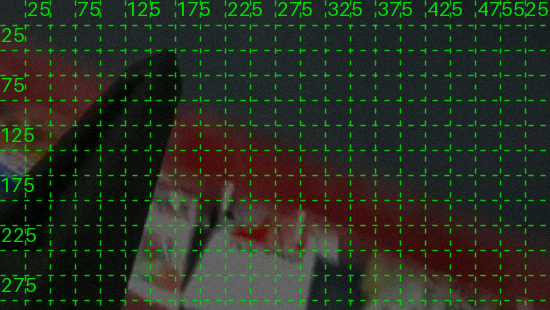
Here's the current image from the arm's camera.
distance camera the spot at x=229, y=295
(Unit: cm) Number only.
71.5
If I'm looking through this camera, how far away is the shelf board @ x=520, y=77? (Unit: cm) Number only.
35.0
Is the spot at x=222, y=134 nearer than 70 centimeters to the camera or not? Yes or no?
yes
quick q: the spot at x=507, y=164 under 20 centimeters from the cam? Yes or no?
no
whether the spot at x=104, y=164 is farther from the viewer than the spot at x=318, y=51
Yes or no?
no
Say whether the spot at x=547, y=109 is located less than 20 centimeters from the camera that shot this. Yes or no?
no
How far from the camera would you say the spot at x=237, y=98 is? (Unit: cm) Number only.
34.4
